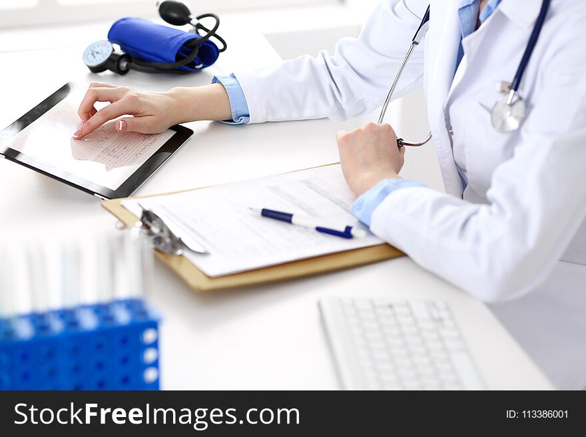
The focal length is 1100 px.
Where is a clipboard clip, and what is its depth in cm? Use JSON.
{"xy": [166, 234], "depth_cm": 117.5}
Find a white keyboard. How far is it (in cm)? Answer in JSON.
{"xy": [398, 344], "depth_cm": 105.5}
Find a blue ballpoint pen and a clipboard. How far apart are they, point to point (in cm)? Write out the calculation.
Blue ballpoint pen: pixel (311, 223), depth ≈ 121.3 cm
Clipboard: pixel (258, 273), depth ≈ 113.9 cm
Offset across the image ≈ 7.7 cm
Depth offset = 121.3 − 113.9 = 7.4 cm
Distance = √(offset across the image² + depth offset²) = √(7.7² + 7.4²) = 10.7 cm
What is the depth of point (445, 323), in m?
1.085
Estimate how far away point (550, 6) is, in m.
1.211
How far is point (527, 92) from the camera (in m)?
1.224
